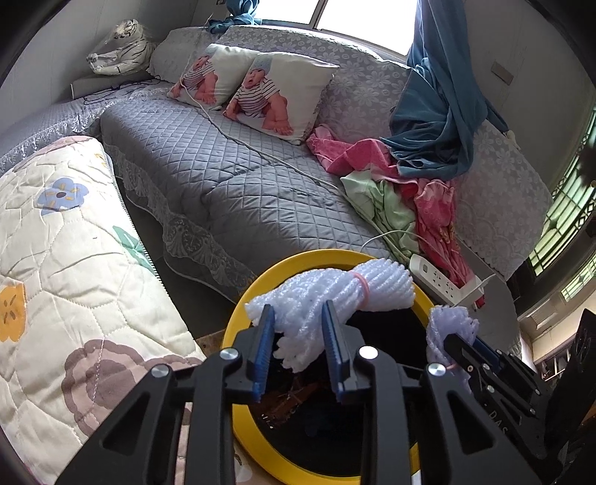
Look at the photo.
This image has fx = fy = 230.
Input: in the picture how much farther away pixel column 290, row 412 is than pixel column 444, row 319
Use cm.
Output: 16.3 centimeters
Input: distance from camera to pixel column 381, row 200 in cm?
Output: 51.6 centimeters
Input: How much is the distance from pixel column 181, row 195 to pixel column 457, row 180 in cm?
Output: 87.7 centimeters
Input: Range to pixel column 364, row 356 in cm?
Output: 7.4 centimeters
